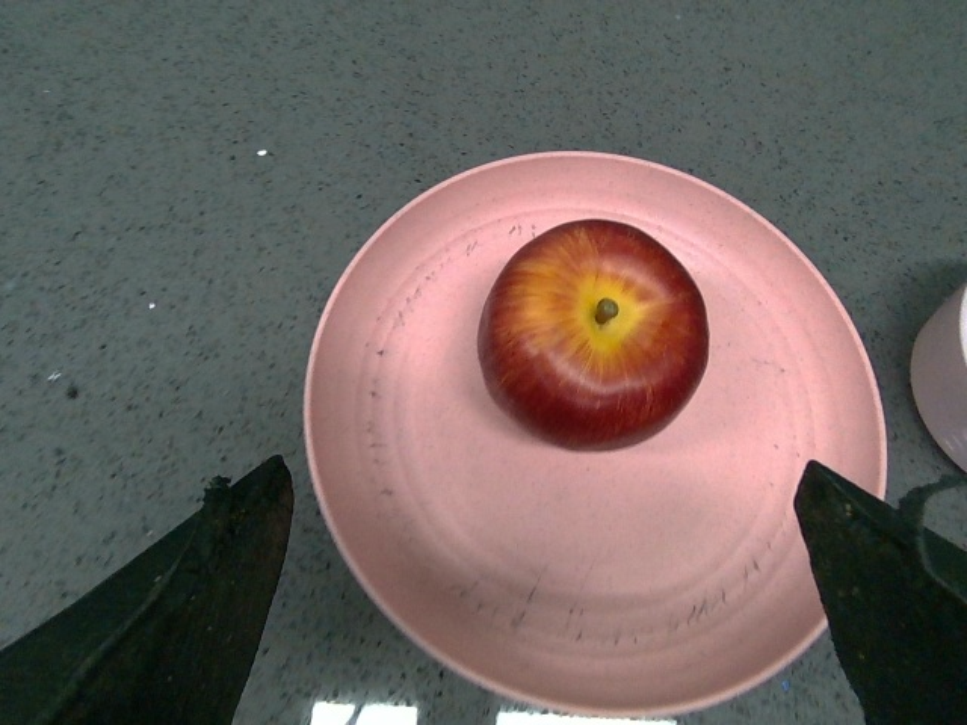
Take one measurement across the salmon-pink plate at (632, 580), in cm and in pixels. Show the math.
Actual span ≈ 21.7 cm
Edge pixels: (478, 681), (703, 183)
Span in the image = √((703 − 478)² + (681 − 183)²) = 546 px
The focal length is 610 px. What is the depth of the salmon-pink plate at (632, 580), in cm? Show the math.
Distance = focal length × actual span / span in the image = 610 × 21.7 / 546 = 24.2 cm
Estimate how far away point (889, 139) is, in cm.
32.5
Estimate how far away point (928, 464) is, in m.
0.259
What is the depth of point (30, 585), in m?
0.213
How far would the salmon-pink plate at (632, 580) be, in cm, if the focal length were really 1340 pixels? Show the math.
Distance = focal length × actual span / span in the image = 1340 × 21.7 / 546 = 53.3 cm
